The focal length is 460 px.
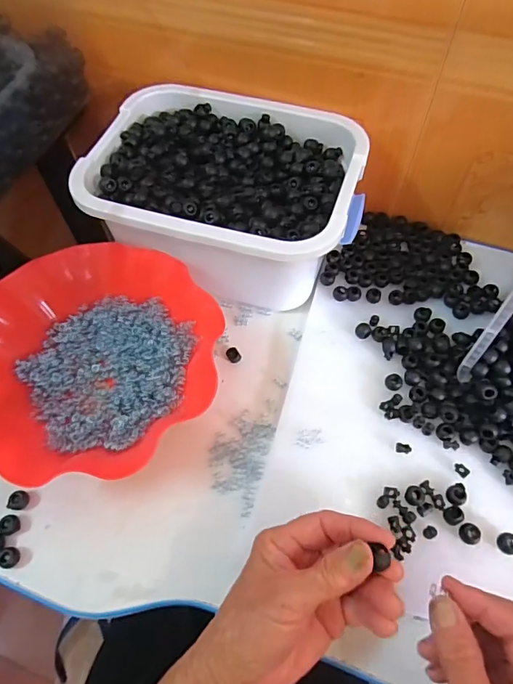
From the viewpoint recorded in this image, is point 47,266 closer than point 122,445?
No

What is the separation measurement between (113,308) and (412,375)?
29.9cm

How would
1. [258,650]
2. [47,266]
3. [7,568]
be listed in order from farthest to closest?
[47,266] > [7,568] > [258,650]

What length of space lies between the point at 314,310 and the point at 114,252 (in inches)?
8.16

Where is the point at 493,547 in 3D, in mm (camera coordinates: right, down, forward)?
(184, 160, 355)

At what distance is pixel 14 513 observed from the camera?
0.380m

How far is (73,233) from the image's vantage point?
2.033 feet

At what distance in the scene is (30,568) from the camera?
0.366 metres

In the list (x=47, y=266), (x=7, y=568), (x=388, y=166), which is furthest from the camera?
(x=388, y=166)

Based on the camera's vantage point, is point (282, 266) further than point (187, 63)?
No

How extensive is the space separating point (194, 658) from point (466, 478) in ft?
0.818

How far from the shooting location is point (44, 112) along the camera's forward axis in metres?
0.438

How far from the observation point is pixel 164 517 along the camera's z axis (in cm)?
38.3

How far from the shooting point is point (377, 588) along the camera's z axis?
0.268 m

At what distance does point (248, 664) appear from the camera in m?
0.262

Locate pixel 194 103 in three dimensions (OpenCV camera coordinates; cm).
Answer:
(-6.6, -25.2, 48.2)

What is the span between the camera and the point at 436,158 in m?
0.463

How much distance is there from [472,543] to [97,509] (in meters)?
0.305

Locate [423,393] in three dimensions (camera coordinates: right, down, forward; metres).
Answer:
(0.152, 0.047, 0.414)

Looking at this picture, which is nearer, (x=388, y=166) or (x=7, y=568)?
(x=7, y=568)

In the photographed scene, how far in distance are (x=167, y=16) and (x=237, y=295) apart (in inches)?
11.06

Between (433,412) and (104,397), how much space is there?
0.301 m

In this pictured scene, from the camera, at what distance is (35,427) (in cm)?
39.9
